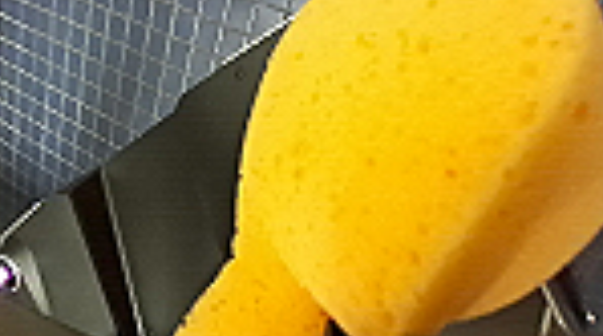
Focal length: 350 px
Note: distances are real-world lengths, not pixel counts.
straight-line distance point (244, 107) to point (167, 135):
5.4 in.
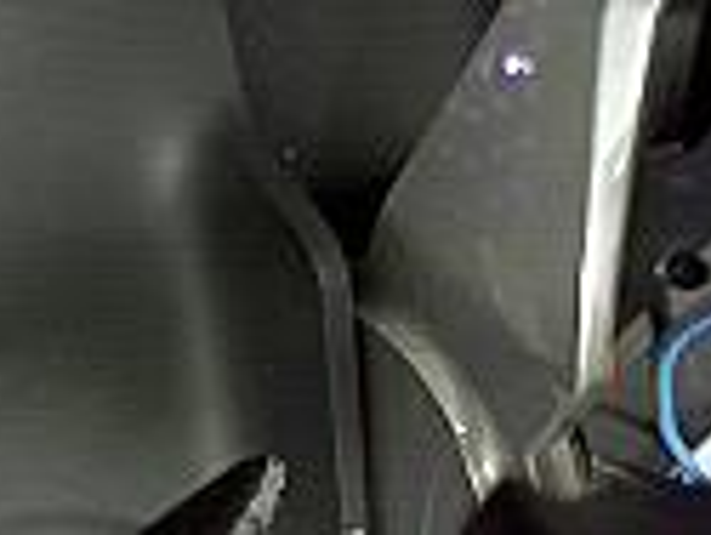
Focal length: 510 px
straight-line distance point (418, 321) to point (605, 88):
2.9 in.
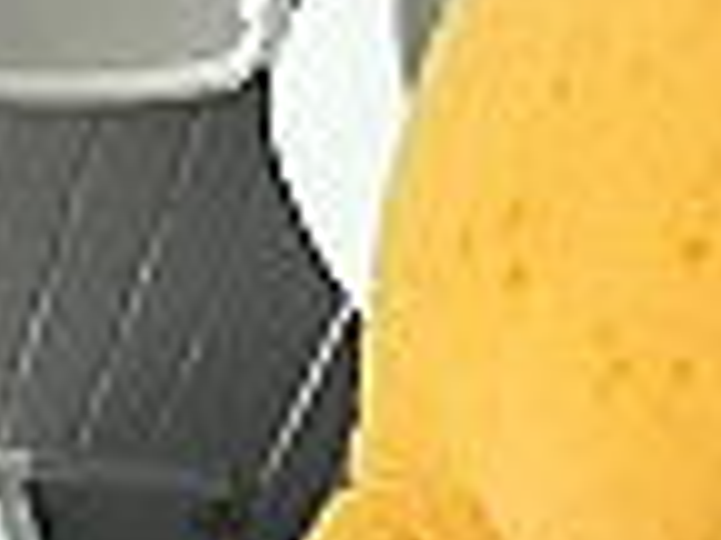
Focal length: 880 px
straight-line distance point (85, 45) to point (215, 215):
16.5 in.
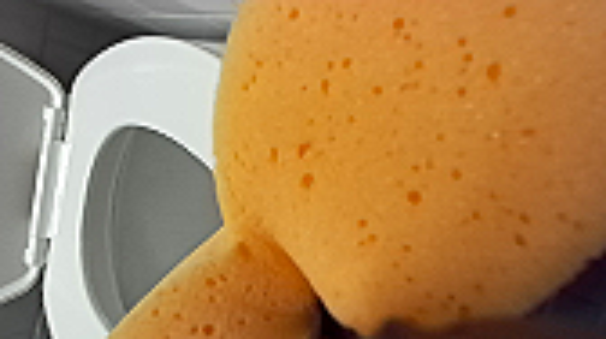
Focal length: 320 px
straight-line distance point (55, 189) to point (52, 146):
2.2 in.
